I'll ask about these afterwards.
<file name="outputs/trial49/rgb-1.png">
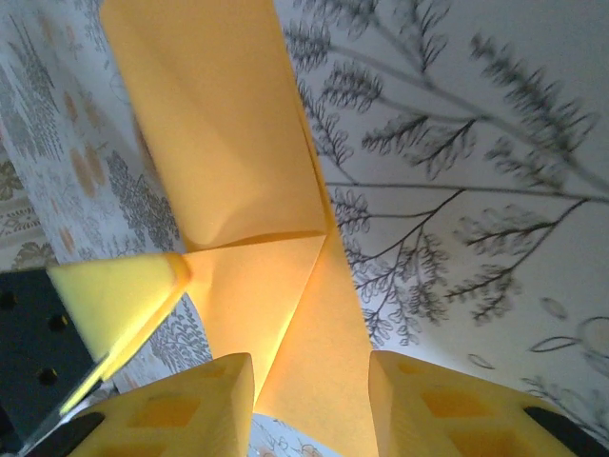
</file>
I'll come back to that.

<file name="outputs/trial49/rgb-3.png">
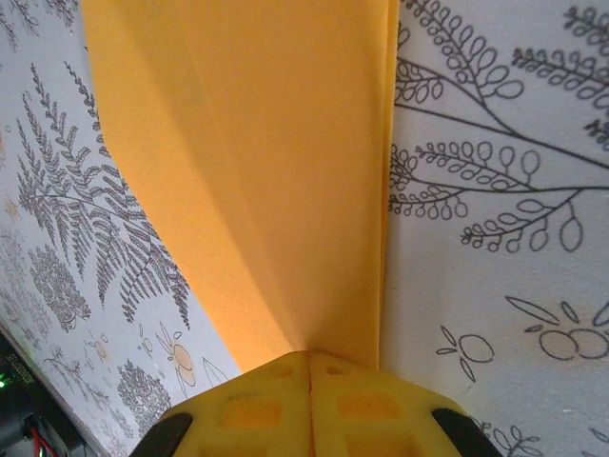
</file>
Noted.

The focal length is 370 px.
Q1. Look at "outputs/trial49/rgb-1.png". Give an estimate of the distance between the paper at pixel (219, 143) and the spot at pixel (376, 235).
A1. 6.7 centimetres

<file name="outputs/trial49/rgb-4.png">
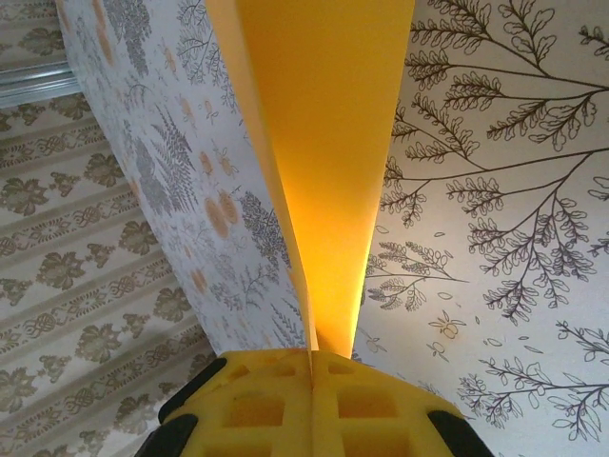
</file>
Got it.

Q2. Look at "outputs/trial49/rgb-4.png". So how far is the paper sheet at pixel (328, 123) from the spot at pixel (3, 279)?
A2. 72.2 centimetres

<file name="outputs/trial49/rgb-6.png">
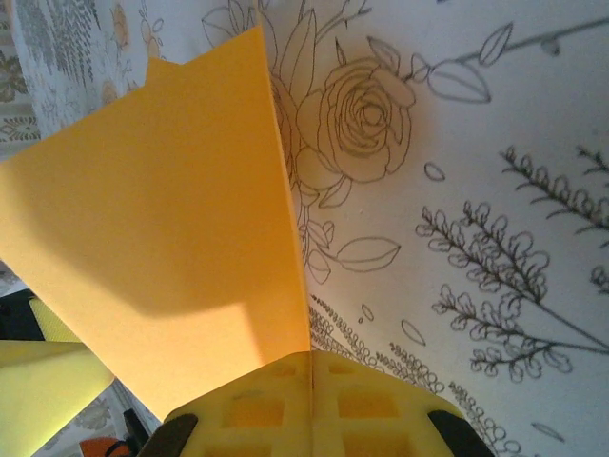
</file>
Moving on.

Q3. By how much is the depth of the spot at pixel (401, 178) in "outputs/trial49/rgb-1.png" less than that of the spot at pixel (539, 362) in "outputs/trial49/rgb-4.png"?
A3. 3.9 centimetres

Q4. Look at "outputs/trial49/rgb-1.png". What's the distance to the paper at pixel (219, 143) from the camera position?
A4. 12.9 centimetres

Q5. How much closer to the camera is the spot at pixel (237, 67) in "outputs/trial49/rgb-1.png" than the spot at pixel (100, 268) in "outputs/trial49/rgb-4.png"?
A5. 55.7 centimetres

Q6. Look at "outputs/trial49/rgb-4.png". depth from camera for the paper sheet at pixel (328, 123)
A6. 10.1 centimetres

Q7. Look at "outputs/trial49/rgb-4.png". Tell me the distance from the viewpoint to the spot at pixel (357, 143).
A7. 10.3 centimetres

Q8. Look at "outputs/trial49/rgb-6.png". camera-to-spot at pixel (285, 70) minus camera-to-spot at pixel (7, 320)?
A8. -8.0 centimetres

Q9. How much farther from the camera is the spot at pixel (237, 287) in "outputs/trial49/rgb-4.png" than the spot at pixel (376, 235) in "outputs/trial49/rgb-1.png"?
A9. 27.4 centimetres

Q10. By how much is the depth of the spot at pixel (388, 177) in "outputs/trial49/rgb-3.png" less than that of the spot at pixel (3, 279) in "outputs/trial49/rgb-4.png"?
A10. 53.7 centimetres

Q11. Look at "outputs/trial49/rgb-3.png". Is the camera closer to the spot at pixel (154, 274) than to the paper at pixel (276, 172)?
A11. no

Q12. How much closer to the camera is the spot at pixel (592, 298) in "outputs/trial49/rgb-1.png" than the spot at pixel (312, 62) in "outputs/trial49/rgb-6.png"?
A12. 2.1 centimetres

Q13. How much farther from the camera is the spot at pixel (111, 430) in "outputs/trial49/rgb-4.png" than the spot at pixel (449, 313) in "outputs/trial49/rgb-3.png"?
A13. 56.4 centimetres

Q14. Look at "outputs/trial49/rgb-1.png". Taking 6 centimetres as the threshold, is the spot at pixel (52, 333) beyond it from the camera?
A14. yes

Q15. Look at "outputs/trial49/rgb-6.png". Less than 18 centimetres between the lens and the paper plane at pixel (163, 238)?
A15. yes

